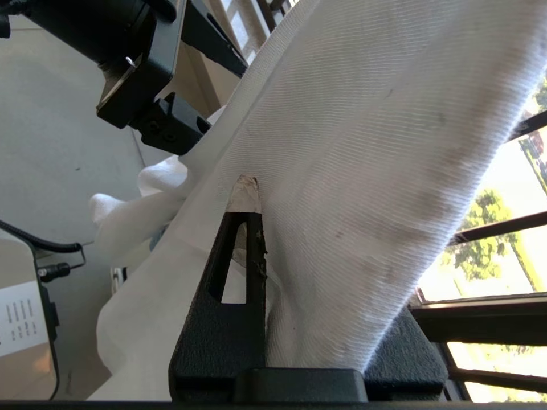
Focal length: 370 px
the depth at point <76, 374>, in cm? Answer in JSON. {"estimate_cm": 73.6}
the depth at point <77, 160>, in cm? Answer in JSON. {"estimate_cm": 88.3}
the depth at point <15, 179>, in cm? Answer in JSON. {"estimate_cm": 80.0}
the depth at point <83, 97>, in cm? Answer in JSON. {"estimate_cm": 94.3}
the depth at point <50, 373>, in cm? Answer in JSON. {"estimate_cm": 54.3}
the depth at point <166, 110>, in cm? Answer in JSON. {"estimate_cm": 19.5}
